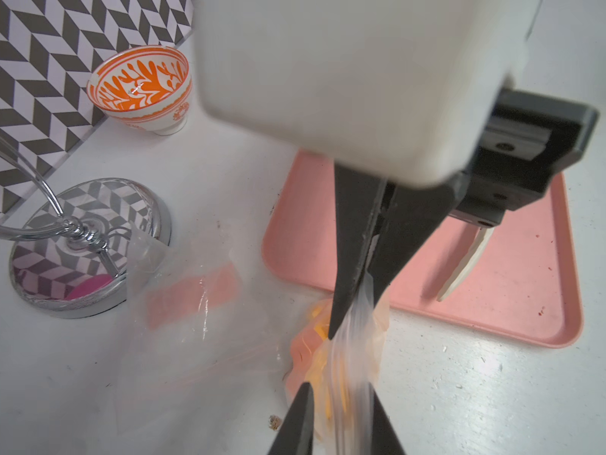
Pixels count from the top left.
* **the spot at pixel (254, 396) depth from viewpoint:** 21.7 cm
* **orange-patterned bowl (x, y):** (141, 91)
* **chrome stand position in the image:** (89, 244)
